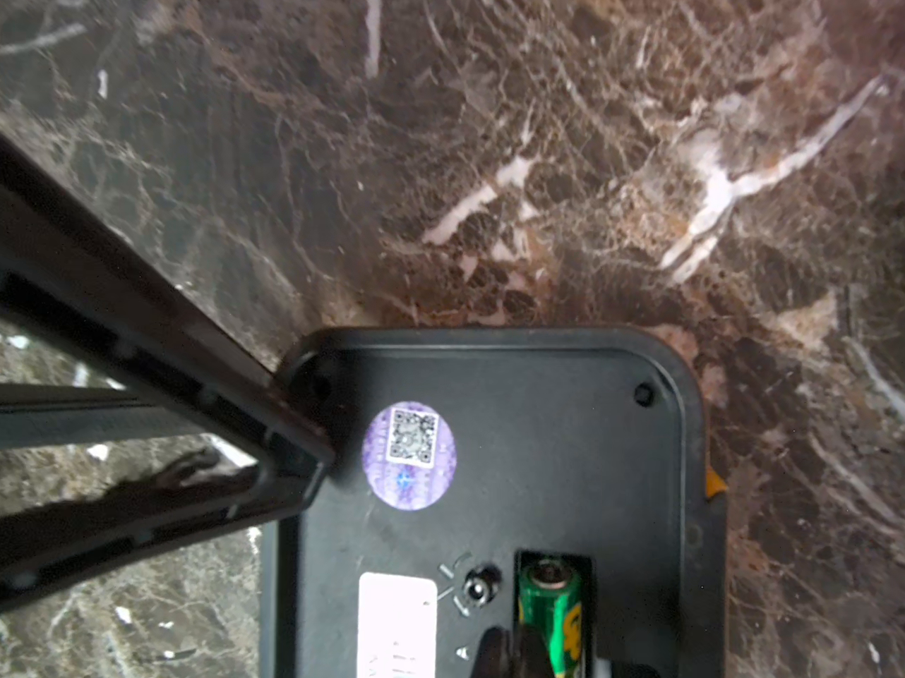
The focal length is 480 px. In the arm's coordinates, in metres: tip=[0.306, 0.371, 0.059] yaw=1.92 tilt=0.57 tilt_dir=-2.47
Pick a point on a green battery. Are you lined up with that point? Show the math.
Green battery: at (558, 600)
Going straight down, the gripper lands at: (516, 627)
Error right in the image ≈ 0.009 m
Error up in the image ≈ 0.007 m
Image right, in the arm's axes = (cos(yaw), sin(yaw)) = (cos(1.92), sin(1.92)) = (-0.342, 0.940)
Image up, in the arm's axes = (-sin(yaw), cos(yaw)) = (-0.940, -0.342)
Move = error right × image right + error up × image up = 0.009 × (-0.342, 0.940) + 0.007 × (-0.940, -0.342) = (-0.010, 0.006) m
Target = tip + move = (0.306, 0.371) + (-0.010, 0.006) = (0.296, 0.377) m
Length of the move = √((-0.010)² + 0.006²) = 0.012 m
Lined up (within 0.02 m)? 0.012 < 0.02, so yes
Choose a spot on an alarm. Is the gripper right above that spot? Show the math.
Alarm: at (531, 441)
Going straight down, the gripper lands at: (516, 627)
Error right in the image ≈ 0.003 m
Error up in the image ≈ 0.038 m
Image right, in the arm's axes = (cos(yaw), sin(yaw)) = (cos(1.92), sin(1.92)) = (-0.342, 0.940)
Image up, in the arm's axes = (-sin(yaw), cos(yaw)) = (-0.940, -0.342)
Move = error right × image right + error up × image up = 0.003 × (-0.342, 0.940) + 0.038 × (-0.940, -0.342) = (-0.037, -0.010) m
Target = tip + move = (0.306, 0.371) + (-0.037, -0.010) = (0.269, 0.361) m
Length of the move = √((-0.037)² + (-0.010)²) = 0.038 m
Lined up (within 0.02 m)? 0.038 ≥ 0.02, so no
